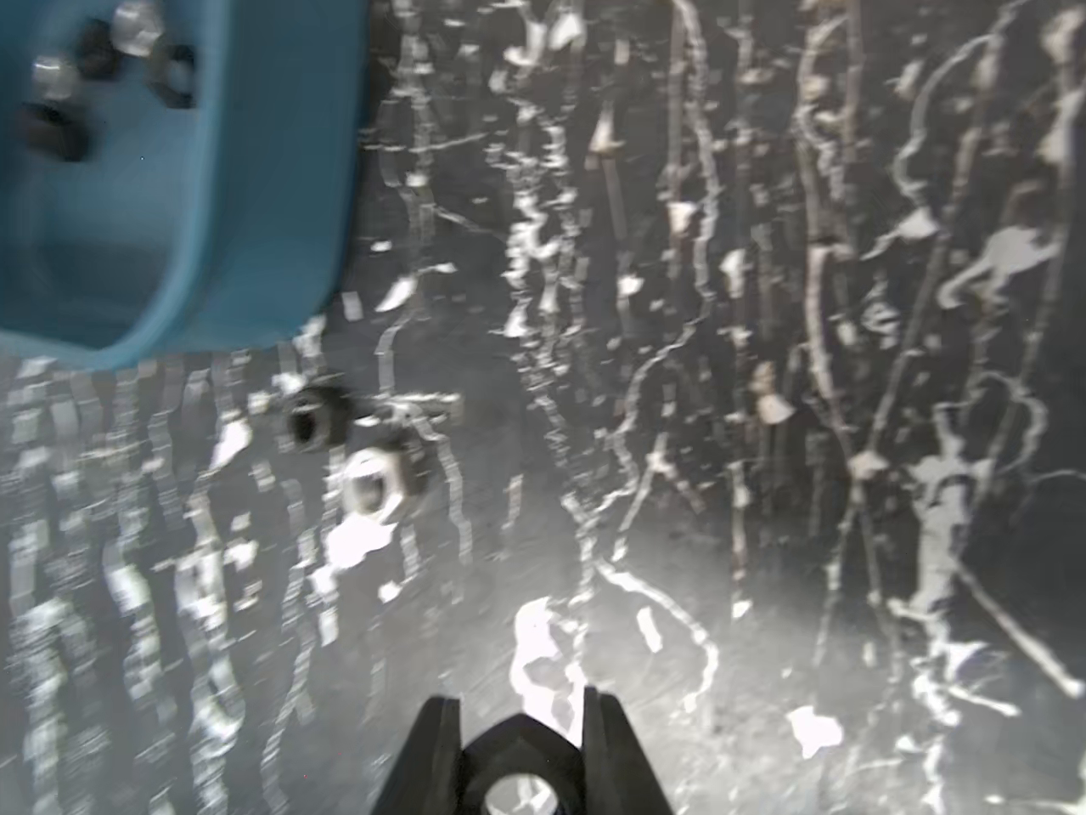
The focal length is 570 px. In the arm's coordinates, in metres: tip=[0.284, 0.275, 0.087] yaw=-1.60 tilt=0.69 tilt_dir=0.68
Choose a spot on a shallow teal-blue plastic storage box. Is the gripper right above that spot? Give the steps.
Shallow teal-blue plastic storage box: pixel (147, 249)
Going straight down, the gripper lands at: (527, 725)
Offset right in the picture ≈ -0.227 m
Offset up in the picture ≈ 0.119 m
Picture right, in the arm's axes = (cos(yaw), sin(yaw)) = (cos(-1.60), sin(-1.60)) = (-0.029, -1.000)
Picture up, in the arm's axes = (-sin(yaw), cos(yaw)) = (1.000, -0.029)
Move = offset right · picture right + offset up · picture up = -0.227 · (-0.029, -1.000) + 0.119 · (1.000, -0.029) = (0.126, 0.224) m
Target = tip + move = (0.284, 0.275) + (0.126, 0.224) = (0.410, 0.499) m
Length of the move = √(0.126² + 0.224²) = 0.257 m
Lined up (within 0.02 m)? 0.257 ≥ 0.02, so no
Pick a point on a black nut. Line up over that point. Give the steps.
Black nut: pixel (51, 128)
Going straight down, the gripper lands at: (527, 725)
Offset right in the picture ≈ -0.273 m
Offset up in the picture ≈ 0.174 m
Picture right, in the arm's axes = (cos(yaw), sin(yaw)) = (cos(-1.60), sin(-1.60)) = (-0.029, -1.000)
Picture up, in the arm's axes = (-sin(yaw), cos(yaw)) = (1.000, -0.029)
Move = offset right · picture right + offset up · picture up = -0.273 · (-0.029, -1.000) + 0.174 · (1.000, -0.029) = (0.182, 0.268) m
Target = tip + move = (0.284, 0.275) + (0.182, 0.268) = (0.466, 0.543) m
Length of the move = √(0.182² + 0.268²) = 0.324 m
Already lined up (within 0.02 m)? 0.324 ≥ 0.02, so no
